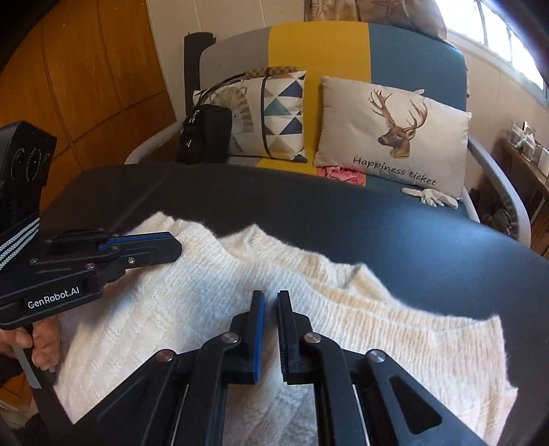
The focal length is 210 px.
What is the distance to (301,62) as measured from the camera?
54.0 cm

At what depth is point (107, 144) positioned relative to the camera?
2.767 feet

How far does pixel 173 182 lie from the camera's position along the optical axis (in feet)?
1.139

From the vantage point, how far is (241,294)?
0.483ft

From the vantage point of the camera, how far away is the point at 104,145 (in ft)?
2.711

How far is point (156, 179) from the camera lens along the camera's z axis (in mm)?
372

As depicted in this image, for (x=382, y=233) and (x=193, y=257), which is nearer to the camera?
(x=193, y=257)

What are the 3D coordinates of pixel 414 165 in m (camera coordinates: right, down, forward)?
(0.421, -0.219, 0.483)

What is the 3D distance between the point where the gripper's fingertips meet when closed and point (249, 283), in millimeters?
31

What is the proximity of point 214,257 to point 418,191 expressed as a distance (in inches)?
24.15

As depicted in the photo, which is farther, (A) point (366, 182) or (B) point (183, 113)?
(B) point (183, 113)

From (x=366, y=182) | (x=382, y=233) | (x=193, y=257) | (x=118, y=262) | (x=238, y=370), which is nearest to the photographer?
(x=238, y=370)

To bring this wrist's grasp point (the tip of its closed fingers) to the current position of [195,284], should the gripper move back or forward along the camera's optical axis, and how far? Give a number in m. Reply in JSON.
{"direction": "forward", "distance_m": 0.024}

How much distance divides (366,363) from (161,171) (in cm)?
47.0

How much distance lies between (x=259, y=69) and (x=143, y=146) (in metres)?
0.516

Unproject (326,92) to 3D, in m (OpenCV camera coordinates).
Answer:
(0.179, -0.467, 0.531)

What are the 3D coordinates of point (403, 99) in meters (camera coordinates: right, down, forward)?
(0.390, -0.413, 0.423)

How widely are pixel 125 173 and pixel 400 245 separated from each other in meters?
0.614

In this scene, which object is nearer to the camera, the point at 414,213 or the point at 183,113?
the point at 414,213

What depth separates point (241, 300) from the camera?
14.3 cm

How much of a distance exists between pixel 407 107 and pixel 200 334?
27.33 inches

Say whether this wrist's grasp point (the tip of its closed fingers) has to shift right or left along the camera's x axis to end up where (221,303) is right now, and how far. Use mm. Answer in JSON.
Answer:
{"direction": "left", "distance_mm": 36}

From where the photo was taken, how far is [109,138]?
841mm

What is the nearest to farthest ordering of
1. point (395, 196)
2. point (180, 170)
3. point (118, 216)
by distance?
point (395, 196), point (118, 216), point (180, 170)

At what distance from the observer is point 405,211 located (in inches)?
8.73

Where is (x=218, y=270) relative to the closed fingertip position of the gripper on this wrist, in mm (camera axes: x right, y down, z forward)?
(-42, -13, 34)

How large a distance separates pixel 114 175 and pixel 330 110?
2.221 feet
